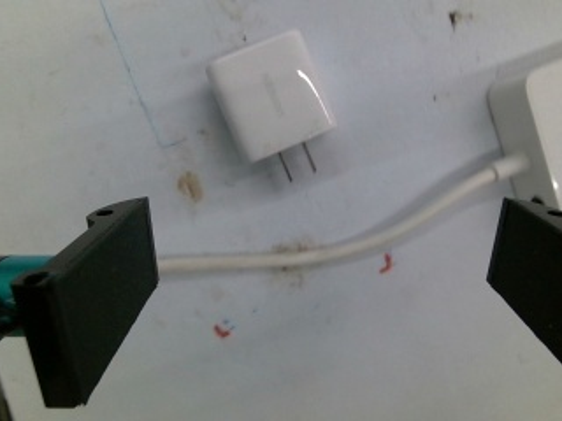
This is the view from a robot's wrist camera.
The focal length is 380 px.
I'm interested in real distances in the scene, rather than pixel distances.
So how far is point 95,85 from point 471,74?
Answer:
197 millimeters
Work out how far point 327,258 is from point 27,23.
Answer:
191 millimeters
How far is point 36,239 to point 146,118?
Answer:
84 millimeters
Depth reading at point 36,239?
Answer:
197 millimeters
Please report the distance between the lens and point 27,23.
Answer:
189 millimeters
